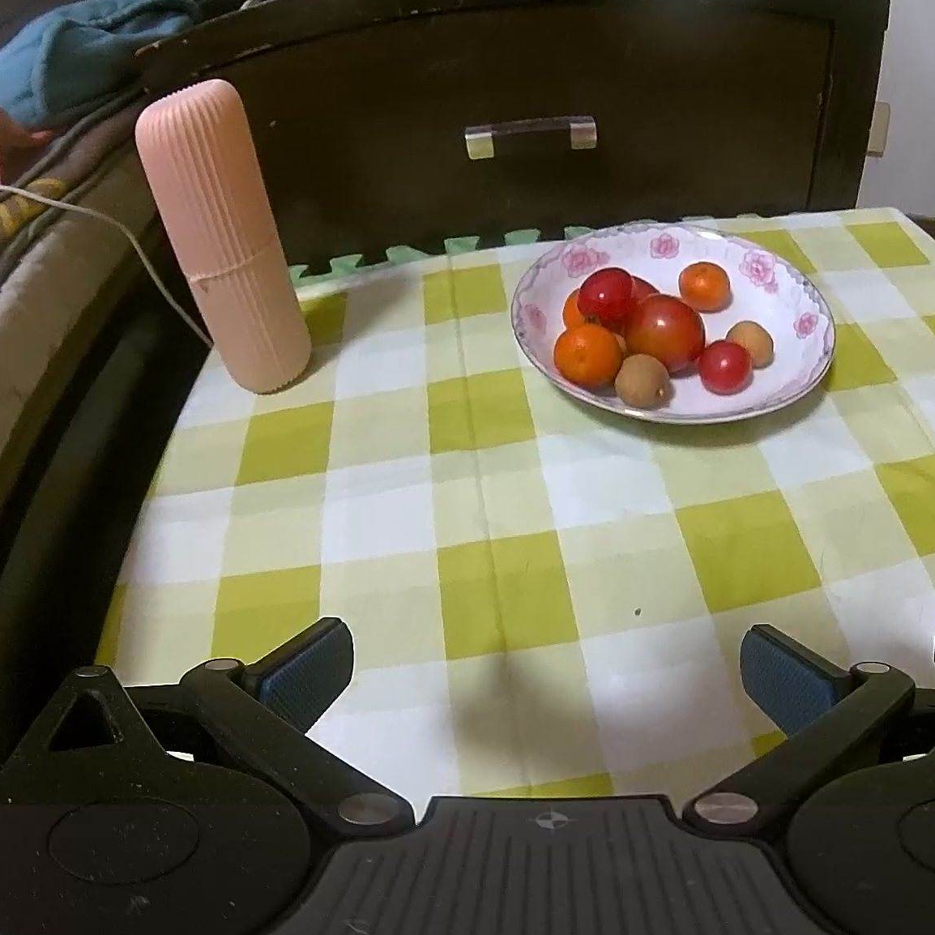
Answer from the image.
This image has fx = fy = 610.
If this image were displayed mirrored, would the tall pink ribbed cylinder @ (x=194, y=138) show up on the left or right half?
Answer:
right
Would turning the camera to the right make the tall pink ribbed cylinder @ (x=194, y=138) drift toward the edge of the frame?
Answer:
yes
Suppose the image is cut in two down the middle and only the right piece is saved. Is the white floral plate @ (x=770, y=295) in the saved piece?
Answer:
yes
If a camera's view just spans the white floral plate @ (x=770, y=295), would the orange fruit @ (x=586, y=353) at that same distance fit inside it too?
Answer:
yes
